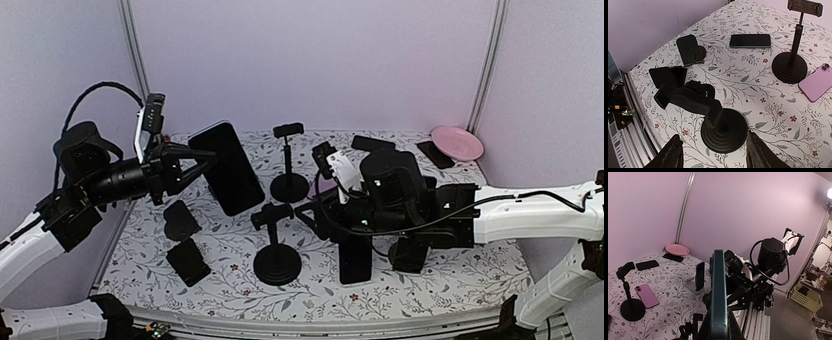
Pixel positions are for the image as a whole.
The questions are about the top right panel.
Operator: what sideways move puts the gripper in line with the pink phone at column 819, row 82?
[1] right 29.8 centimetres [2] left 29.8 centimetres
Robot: [1]
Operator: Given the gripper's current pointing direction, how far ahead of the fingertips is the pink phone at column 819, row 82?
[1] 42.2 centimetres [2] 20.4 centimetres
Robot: [2]
